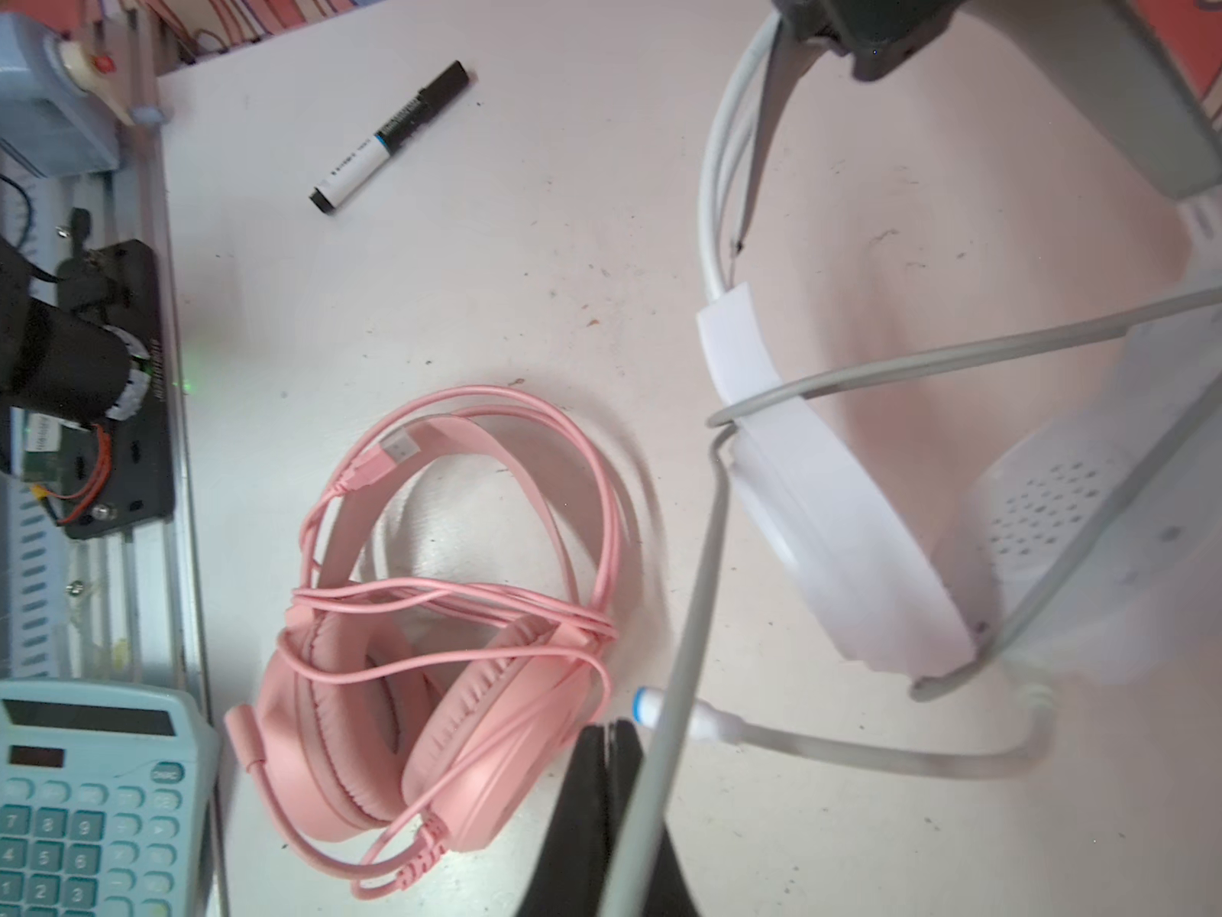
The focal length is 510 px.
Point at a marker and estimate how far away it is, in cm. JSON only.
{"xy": [374, 150], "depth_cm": 37.5}
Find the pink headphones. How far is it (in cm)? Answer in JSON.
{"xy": [359, 753], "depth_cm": 22.7}
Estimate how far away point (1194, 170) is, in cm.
15.3
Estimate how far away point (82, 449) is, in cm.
35.1
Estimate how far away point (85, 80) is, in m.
0.356
